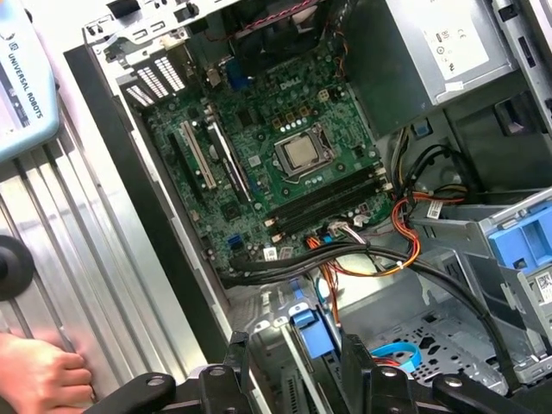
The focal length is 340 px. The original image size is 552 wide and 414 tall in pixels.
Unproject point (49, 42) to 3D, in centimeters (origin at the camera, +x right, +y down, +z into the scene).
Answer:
(-28.6, -21.3, 42.5)

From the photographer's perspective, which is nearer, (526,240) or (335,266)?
(526,240)

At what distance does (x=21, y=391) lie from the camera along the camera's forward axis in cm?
37.9

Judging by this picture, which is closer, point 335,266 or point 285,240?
point 335,266

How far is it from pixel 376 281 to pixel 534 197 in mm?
213

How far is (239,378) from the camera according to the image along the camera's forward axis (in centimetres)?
11.1

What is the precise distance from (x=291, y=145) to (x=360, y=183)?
10.0 cm

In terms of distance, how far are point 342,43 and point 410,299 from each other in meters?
0.34

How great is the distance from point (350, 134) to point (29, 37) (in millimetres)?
394

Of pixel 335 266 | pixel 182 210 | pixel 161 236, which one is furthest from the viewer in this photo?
pixel 182 210

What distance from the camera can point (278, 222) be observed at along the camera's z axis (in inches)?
16.62

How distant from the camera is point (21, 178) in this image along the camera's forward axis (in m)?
0.43

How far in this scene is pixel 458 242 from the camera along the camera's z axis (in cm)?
33.6

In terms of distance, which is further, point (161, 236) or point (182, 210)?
point (182, 210)

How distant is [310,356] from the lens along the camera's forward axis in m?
0.29

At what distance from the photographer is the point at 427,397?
0.353 ft

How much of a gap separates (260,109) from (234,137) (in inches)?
1.90

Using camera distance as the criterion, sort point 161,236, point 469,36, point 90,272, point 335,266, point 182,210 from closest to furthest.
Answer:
point 161,236
point 469,36
point 335,266
point 182,210
point 90,272

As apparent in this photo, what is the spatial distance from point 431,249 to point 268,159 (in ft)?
0.73

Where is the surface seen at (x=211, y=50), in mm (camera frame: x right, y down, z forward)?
(-68, -169, 355)

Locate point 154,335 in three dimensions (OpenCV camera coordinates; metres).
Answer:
(-0.159, 0.162, 0.443)

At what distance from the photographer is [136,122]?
13.30 inches

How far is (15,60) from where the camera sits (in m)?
0.39
